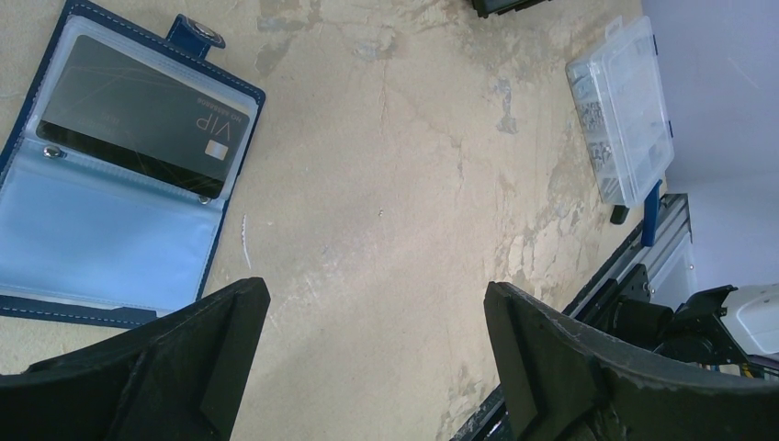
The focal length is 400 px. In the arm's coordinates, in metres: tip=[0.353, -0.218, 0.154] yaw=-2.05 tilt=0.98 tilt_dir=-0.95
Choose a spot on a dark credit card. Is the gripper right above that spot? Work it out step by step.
Dark credit card: at (125, 114)
Where the gripper would land: (263, 256)
Offset right in the picture ≈ -0.078 m
Offset up in the picture ≈ 0.079 m
Picture right, in the arm's axes = (cos(yaw), sin(yaw)) = (cos(-2.05), sin(-2.05)) = (-0.461, -0.887)
Picture up, in the arm's axes = (-sin(yaw), cos(yaw)) = (0.887, -0.461)
Move = offset right · picture right + offset up · picture up = -0.078 · (-0.461, -0.887) + 0.079 · (0.887, -0.461) = (0.106, 0.033) m
Goal = tip + move = (0.353, -0.218) + (0.106, 0.033) = (0.459, -0.185) m
Length of the move = √(0.106² + 0.033²) = 0.111 m
Lined up (within 0.02 m)? 0.111 ≥ 0.02, so no
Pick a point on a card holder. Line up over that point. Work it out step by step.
Card holder: at (122, 155)
Where the gripper would land: (263, 256)
Offset right in the picture ≈ -0.079 m
Offset up in the picture ≈ 0.057 m
Picture right, in the arm's axes = (cos(yaw), sin(yaw)) = (cos(-2.05), sin(-2.05)) = (-0.461, -0.887)
Picture up, in the arm's axes = (-sin(yaw), cos(yaw)) = (0.887, -0.461)
Move = offset right · picture right + offset up · picture up = -0.079 · (-0.461, -0.887) + 0.057 · (0.887, -0.461) = (0.087, 0.044) m
Goal = tip + move = (0.353, -0.218) + (0.087, 0.044) = (0.440, -0.174) m
Length of the move = √(0.087² + 0.044²) = 0.097 m
Already lined up (within 0.02 m)? 0.097 ≥ 0.02, so no
